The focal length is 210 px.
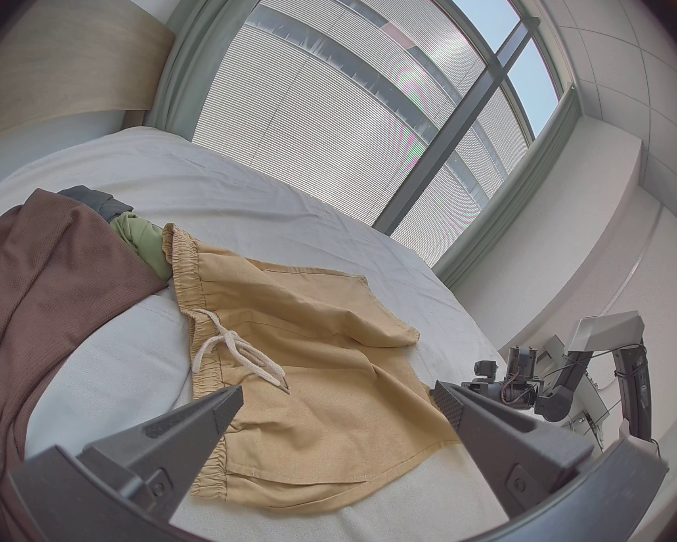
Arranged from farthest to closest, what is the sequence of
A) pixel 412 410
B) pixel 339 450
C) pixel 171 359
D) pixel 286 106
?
pixel 286 106, pixel 412 410, pixel 339 450, pixel 171 359

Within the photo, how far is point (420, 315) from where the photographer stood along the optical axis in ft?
2.041

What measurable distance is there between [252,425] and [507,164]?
2.338 meters

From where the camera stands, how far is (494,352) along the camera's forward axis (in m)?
0.830

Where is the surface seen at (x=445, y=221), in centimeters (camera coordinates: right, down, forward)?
(89.8, -42.2, 160.2)

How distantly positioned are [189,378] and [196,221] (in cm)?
31.4

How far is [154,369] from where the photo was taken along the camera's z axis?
0.133 m

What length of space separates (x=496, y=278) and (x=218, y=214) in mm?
2139

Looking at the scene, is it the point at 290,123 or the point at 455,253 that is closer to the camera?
the point at 290,123

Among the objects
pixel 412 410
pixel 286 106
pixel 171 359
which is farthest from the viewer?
pixel 286 106

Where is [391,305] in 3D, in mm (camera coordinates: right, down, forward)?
(146, 95, 554)

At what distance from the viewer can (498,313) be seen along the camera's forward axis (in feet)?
5.039

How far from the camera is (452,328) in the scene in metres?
0.711

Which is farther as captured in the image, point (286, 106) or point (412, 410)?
point (286, 106)

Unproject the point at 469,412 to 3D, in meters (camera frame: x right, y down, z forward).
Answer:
(0.050, 0.052, 0.058)

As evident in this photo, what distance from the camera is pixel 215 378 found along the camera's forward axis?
6.60 inches

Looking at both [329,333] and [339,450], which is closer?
[339,450]

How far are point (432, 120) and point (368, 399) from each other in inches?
65.16

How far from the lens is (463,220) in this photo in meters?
1.643

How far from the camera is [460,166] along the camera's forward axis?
133.9 centimetres

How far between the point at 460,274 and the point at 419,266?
0.843 metres

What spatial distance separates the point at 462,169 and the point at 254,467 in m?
1.865

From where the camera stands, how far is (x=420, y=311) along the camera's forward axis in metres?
0.646
